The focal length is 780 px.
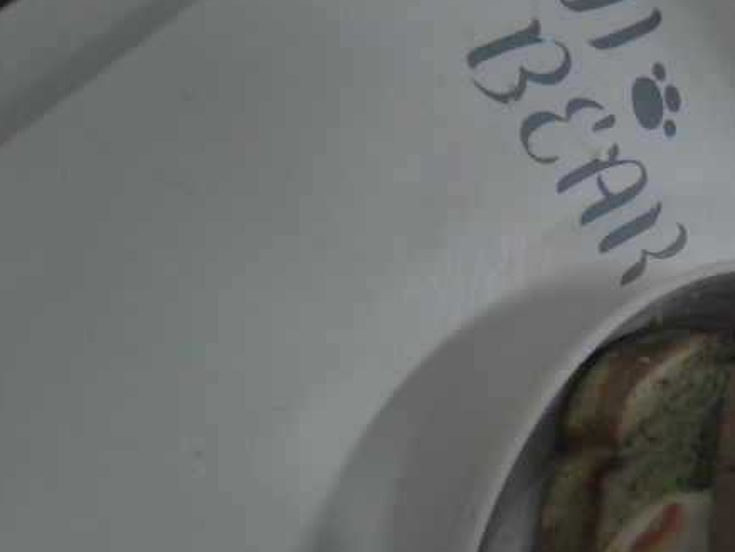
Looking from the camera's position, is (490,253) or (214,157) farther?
(490,253)

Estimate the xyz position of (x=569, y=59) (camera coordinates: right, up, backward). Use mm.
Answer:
(54, 58, -210)

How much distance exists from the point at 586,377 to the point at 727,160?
0.316 ft

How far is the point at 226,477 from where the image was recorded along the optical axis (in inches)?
6.40

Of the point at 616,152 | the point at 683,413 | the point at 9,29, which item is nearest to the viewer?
the point at 9,29

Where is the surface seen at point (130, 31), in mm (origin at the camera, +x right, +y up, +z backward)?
(-46, 48, -160)

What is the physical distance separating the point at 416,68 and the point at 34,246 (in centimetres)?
9.4

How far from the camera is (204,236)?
16.4cm

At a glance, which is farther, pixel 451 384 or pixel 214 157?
pixel 451 384

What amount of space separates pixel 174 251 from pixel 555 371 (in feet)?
0.321

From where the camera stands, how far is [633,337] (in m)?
0.194

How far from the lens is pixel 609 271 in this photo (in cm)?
21.2

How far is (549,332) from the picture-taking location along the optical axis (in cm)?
20.2

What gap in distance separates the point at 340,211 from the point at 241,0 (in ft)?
0.159

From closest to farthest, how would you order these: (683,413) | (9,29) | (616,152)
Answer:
1. (9,29)
2. (683,413)
3. (616,152)

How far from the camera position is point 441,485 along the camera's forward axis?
0.185 m

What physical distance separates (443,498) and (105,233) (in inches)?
3.81

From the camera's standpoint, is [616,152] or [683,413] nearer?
[683,413]

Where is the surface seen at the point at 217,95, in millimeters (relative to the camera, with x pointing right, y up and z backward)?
(-31, 37, -168)

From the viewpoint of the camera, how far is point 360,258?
17.9cm

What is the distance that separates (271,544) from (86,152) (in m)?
0.088

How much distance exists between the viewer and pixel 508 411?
19.4cm

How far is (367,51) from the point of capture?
0.184 metres
